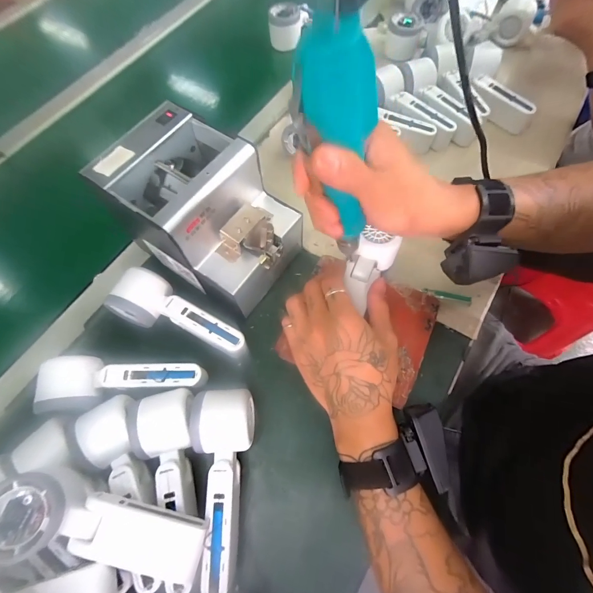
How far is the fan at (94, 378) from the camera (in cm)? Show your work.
Endpoints: (36, 385), (207, 376)
Physical size ≈ 18.0 cm
Size in the image = √((207 − 36)² + (385 − 376)²) = 171 px
Focal length ≈ 320 px
Depth = focal length × physical size / size in the image = 320 × 18.0 / 171 = 33.7 cm
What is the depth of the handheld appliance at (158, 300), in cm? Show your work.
Endpoints: (115, 284), (244, 353)
Physical size ≈ 16.6 cm
Size in the image = √((244 − 115)² + (353 − 284)²) = 146 px
Depth = focal length × physical size / size in the image = 320 × 16.6 / 146 = 36.4 cm
